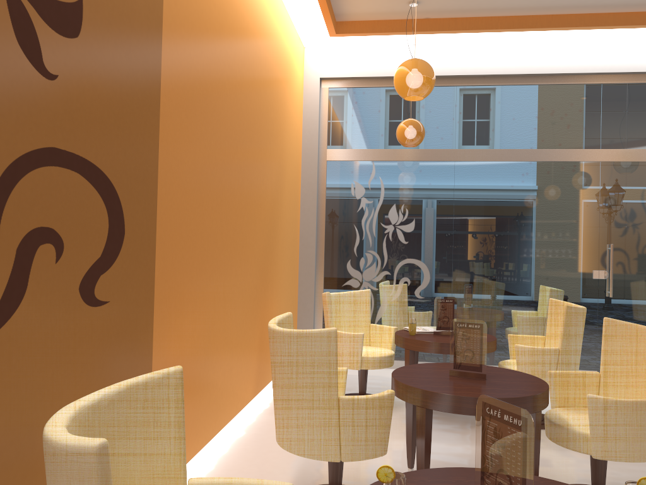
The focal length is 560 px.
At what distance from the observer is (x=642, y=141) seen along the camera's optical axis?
6.38 m

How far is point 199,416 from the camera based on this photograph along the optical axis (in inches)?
139

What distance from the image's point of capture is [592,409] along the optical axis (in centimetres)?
288

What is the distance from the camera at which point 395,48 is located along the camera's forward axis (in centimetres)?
670

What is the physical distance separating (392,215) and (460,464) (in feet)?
11.6

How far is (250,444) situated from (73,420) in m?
2.82

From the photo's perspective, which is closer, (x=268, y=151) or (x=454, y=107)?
(x=268, y=151)

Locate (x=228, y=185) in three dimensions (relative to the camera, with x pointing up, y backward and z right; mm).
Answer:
(409, -4005, -675)

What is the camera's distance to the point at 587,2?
18.8 feet

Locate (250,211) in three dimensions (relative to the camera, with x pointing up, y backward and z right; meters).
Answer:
(0.25, -4.60, -0.59)

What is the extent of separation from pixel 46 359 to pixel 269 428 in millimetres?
2639

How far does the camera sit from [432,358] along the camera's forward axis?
6.66m

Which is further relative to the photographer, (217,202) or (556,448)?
(556,448)

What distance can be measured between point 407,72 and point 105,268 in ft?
8.24

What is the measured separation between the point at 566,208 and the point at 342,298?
294 cm

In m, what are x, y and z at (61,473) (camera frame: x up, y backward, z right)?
(-0.45, -1.09, -0.51)

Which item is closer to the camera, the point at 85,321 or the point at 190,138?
the point at 85,321

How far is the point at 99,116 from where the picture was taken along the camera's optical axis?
2.29m

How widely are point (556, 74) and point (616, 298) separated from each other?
2660mm

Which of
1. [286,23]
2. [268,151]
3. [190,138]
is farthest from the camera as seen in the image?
[286,23]

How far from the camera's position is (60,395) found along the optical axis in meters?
2.07

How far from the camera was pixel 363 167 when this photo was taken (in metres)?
6.82

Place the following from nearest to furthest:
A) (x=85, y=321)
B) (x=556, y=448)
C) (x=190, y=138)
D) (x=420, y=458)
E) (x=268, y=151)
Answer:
(x=85, y=321)
(x=420, y=458)
(x=190, y=138)
(x=556, y=448)
(x=268, y=151)
